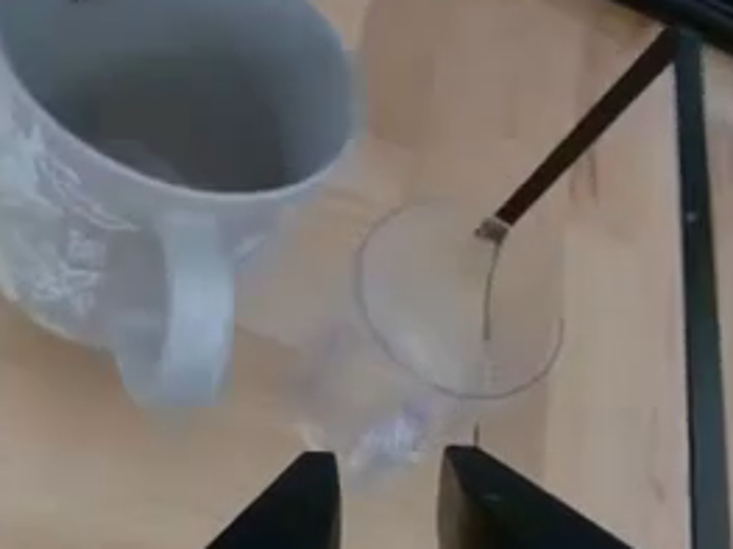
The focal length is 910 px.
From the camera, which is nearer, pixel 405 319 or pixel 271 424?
pixel 271 424

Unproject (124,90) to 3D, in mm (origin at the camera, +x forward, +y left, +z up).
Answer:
(301, 82, 61)

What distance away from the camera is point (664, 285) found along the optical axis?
1.705ft

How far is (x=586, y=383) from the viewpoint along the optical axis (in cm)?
46.0

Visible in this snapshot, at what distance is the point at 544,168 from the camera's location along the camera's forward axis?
1.256 feet

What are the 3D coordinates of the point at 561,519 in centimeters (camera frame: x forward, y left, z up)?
(8.4, -1.8, -2.3)

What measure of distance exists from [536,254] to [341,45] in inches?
10.00

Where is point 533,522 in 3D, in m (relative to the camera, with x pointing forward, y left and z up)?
(0.084, -0.015, -0.023)

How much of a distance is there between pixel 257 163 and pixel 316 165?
44 mm

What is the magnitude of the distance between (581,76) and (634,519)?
287 millimetres

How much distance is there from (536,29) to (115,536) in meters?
0.433

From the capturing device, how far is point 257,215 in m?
0.223

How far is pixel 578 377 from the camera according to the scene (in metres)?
0.460

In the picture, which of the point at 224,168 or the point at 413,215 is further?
the point at 413,215

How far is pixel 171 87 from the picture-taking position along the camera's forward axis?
0.998ft

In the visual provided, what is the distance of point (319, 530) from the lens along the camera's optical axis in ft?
0.263

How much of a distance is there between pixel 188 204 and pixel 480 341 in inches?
8.15

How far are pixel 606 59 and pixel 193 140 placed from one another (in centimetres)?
37.2

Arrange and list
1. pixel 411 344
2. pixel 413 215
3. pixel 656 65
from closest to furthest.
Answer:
pixel 656 65, pixel 411 344, pixel 413 215

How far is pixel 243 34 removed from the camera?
0.941ft

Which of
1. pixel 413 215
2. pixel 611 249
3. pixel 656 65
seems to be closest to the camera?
pixel 656 65

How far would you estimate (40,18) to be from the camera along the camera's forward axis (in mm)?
253

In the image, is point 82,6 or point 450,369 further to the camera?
point 450,369
